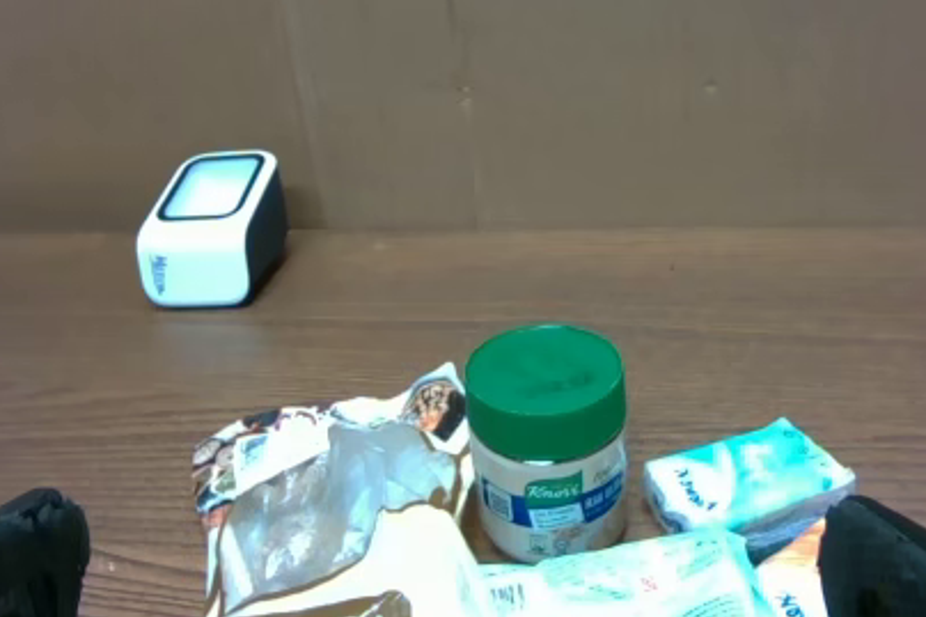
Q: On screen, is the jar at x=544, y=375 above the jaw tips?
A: Yes.
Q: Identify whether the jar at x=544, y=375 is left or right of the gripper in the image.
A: Relative to the end effector, the jar at x=544, y=375 falls on the right.
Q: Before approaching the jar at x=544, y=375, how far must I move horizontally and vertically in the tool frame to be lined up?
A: The sideways and vertical offset from the gripper's axis to the jar at x=544, y=375 is 2.9 centimetres to the right and 9.6 centimetres down.
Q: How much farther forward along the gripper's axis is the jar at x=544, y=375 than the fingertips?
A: Depth-wise, along the approach, the jar at x=544, y=375 lies in front of the fingers by 18.1 centimetres.
